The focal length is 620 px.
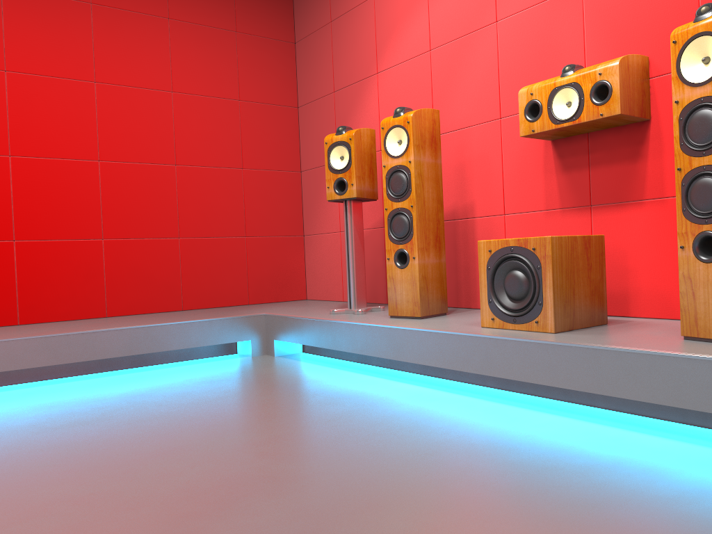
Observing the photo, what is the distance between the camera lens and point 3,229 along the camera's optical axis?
11.8 feet

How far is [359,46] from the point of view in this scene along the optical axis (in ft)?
13.6

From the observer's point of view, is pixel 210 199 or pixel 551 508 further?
pixel 210 199

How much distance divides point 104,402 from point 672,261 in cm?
243

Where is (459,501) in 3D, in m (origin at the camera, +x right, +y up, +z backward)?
(0.23, -0.53, -1.39)

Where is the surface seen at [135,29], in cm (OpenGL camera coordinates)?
(-146, 157, -408)

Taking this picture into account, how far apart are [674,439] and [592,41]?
1808 millimetres

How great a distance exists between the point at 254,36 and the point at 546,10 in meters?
2.39

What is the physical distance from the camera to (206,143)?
4.36 m

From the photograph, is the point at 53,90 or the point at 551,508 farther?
the point at 53,90

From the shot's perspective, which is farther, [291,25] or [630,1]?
[291,25]

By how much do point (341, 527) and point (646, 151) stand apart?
2072 millimetres

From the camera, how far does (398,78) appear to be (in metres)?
3.84

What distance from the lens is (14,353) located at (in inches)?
115

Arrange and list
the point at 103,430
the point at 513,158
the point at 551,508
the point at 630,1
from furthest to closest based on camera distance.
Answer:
the point at 513,158 > the point at 630,1 > the point at 103,430 > the point at 551,508

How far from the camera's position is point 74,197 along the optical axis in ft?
12.6

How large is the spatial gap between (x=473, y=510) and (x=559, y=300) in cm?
114

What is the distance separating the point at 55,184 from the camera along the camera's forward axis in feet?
12.4

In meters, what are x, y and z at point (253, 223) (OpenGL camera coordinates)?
(-0.76, 0.32, -4.57)

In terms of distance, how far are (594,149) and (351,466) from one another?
1.89 meters

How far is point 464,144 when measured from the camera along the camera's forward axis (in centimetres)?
341

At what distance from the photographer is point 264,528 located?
4.27 feet

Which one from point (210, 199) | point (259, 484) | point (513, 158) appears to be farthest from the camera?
point (210, 199)
